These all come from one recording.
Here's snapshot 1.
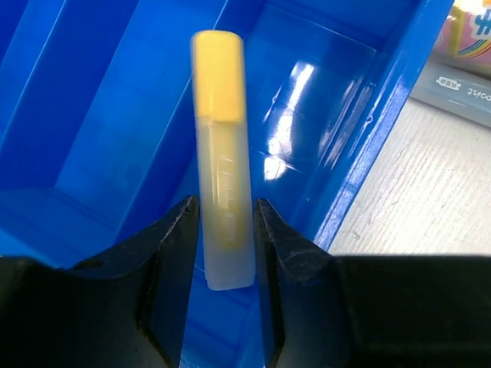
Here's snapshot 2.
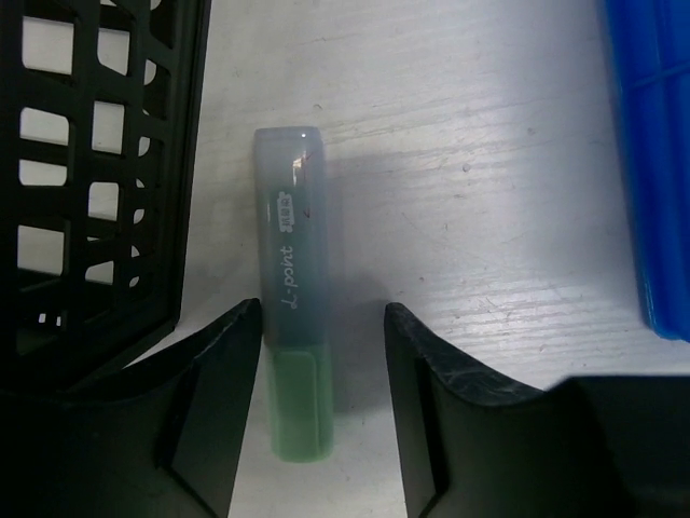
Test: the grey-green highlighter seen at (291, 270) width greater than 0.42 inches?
Yes.
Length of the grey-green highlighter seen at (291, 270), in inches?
I make the grey-green highlighter seen at (291, 270) about 4.5 inches.
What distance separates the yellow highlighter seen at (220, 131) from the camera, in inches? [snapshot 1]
About 5.7 inches from the camera.
